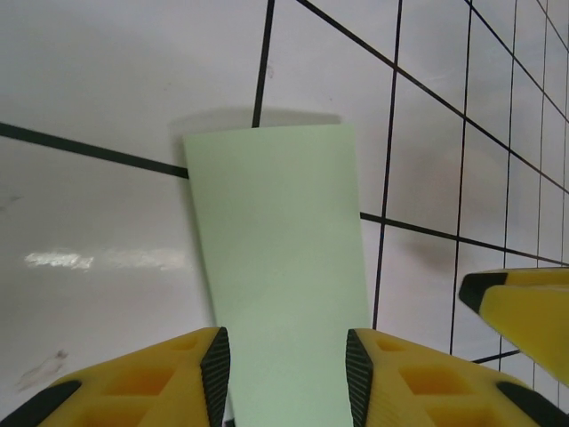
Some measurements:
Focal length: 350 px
> Is the paper located at (276, 258) beyond where the jaws end up after a 4 inches advance along their pointing direction? Format: JSON
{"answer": false}
> To get my fingers lined up with the paper located at (276, 258), which way and how far do I move sideways? [inches] Format: JSON Positive means left.
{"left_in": 0.2}
